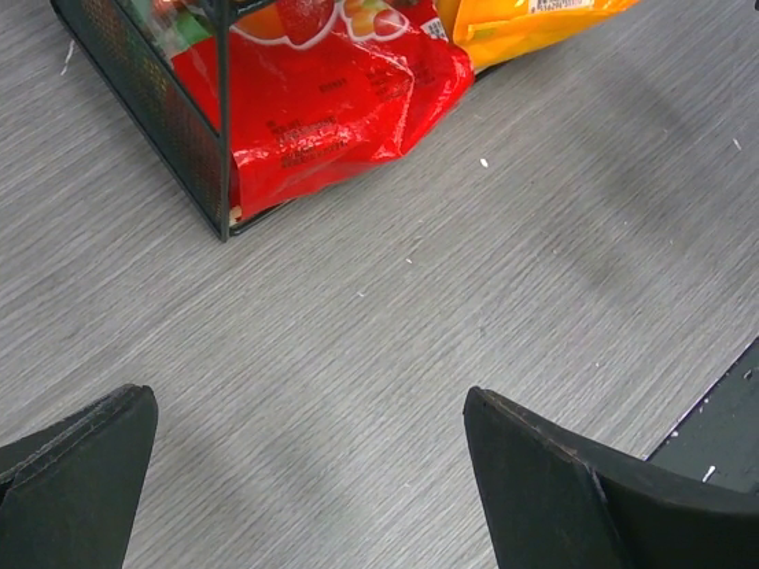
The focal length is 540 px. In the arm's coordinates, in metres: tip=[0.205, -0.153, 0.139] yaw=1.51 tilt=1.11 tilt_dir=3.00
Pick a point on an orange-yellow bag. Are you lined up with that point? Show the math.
Orange-yellow bag: at (494, 30)
Where the gripper would land if it went straight down: (272, 424)
Error right in the picture ~ 0.102 m
Error up in the picture ~ 0.190 m
Picture right, in the arm's axes = (cos(yaw), sin(yaw)) = (cos(1.51), sin(1.51)) = (0.061, 0.998)
Picture up, in the arm's axes = (-sin(yaw), cos(yaw)) = (-0.998, 0.061)
Move = error right * picture right + error up * picture up = 0.102 * (0.061, 0.998) + 0.190 * (-0.998, 0.061) = (-0.183, 0.113) m
Target = tip + move = (0.205, -0.153) + (-0.183, 0.113) = (0.022, -0.040) m
Distance to move = sqrt((-0.183)**2 + 0.113**2) = 0.215 m
Lined up (within 0.02 m)? 0.215 >= 0.02, so no
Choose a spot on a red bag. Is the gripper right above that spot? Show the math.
Red bag: at (342, 82)
Where the gripper would land if it went straight down: (272, 424)
Error right in the picture ~ 0.022 m
Error up in the picture ~ 0.146 m
Picture right, in the arm's axes = (cos(yaw), sin(yaw)) = (cos(1.51), sin(1.51)) = (0.061, 0.998)
Picture up, in the arm's axes = (-sin(yaw), cos(yaw)) = (-0.998, 0.061)
Move = error right * picture right + error up * picture up = 0.022 * (0.061, 0.998) + 0.146 * (-0.998, 0.061) = (-0.144, 0.031) m
Target = tip + move = (0.205, -0.153) + (-0.144, 0.031) = (0.061, -0.122) m
Distance to move = sqrt((-0.144)**2 + 0.031**2) = 0.147 m
Lined up (within 0.02 m)? 0.147 >= 0.02, so no
